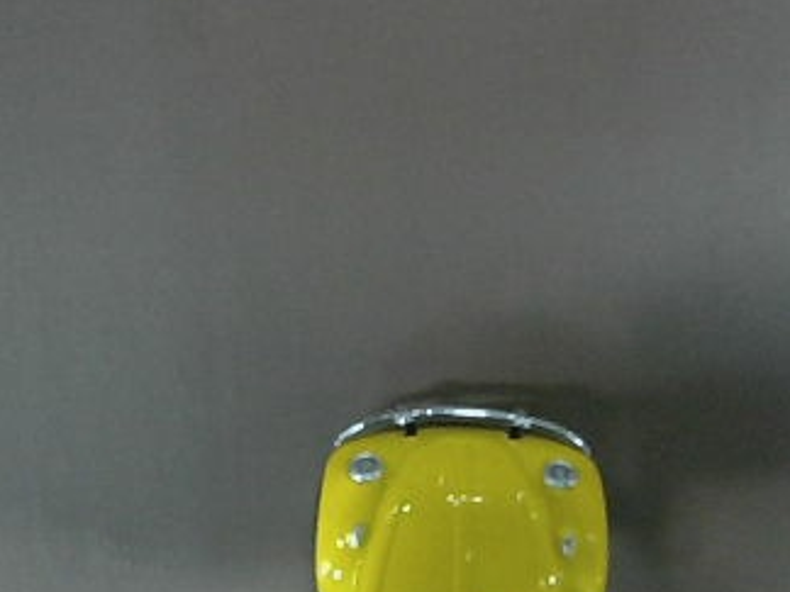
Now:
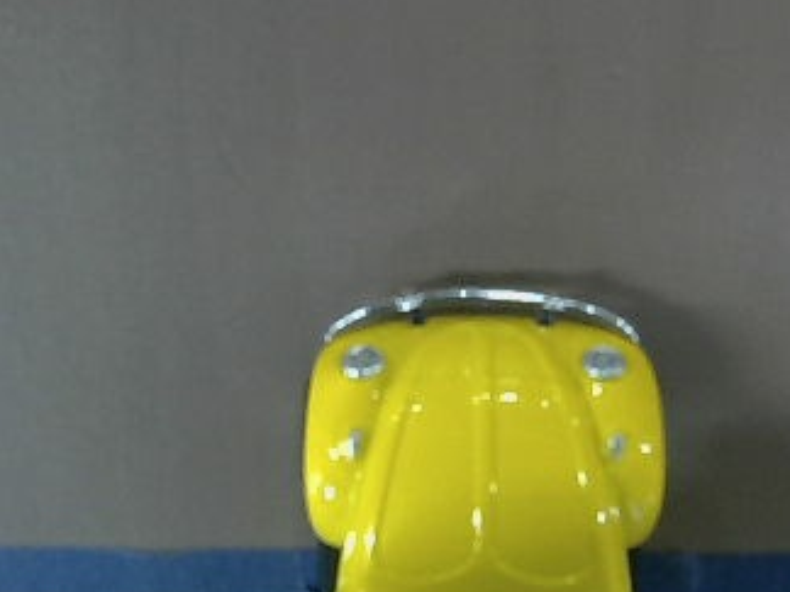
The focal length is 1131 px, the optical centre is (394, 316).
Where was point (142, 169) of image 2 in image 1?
out of view
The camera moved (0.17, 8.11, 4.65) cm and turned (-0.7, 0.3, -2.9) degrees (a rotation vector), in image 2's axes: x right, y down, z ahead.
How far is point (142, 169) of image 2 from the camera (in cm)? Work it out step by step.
Match in image 1: out of view, so can't triangulate
Depth ≈ 16.3 cm
